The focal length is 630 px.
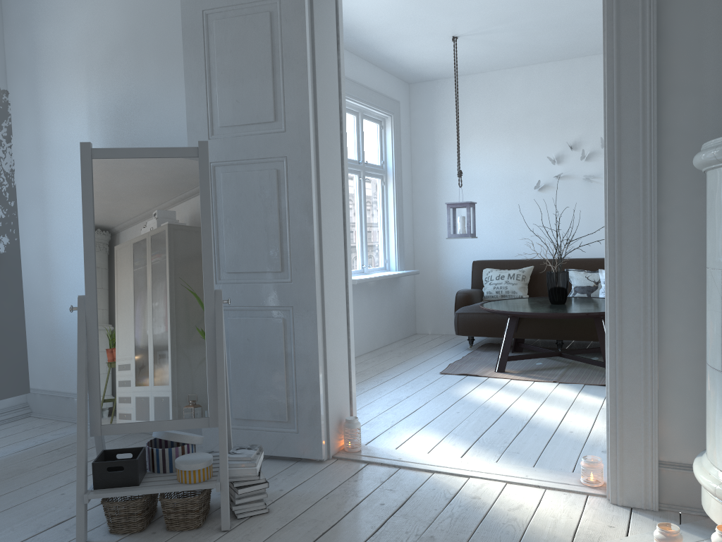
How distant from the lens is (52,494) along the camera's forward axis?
277 centimetres

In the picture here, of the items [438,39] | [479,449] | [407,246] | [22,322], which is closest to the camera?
[479,449]

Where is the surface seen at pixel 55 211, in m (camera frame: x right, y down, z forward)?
(-1.91, -0.44, 3.91)

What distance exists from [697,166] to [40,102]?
3.69m

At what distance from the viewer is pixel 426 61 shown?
6.12 meters

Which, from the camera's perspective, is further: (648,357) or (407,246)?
(407,246)

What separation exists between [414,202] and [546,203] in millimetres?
1454

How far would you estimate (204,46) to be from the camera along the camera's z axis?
10.1 ft

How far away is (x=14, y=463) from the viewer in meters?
3.20

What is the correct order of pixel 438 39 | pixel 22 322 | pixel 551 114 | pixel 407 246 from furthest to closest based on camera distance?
pixel 407 246
pixel 551 114
pixel 438 39
pixel 22 322

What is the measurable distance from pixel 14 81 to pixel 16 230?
1.13m

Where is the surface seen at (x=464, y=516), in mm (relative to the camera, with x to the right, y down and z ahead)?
(401, 900, 2408)

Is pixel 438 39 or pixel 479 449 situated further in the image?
pixel 438 39

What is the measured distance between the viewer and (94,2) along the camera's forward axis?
362 centimetres

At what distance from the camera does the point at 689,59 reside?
2.29 metres

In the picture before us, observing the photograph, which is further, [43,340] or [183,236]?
[43,340]

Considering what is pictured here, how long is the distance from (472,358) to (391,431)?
2.12 m

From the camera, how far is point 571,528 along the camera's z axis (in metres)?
2.28

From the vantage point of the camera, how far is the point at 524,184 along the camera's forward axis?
6.50m

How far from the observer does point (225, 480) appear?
2.38 m

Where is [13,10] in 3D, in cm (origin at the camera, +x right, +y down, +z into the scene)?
(-220, -171, 395)

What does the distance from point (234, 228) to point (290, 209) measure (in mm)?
318

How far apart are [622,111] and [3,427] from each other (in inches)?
152
